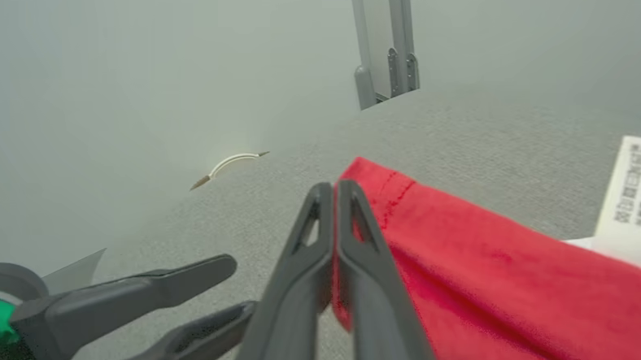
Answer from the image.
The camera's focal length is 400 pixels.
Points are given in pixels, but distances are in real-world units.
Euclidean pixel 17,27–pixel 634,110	98.7 cm
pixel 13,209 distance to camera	75.3 cm
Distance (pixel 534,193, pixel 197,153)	72.5 cm
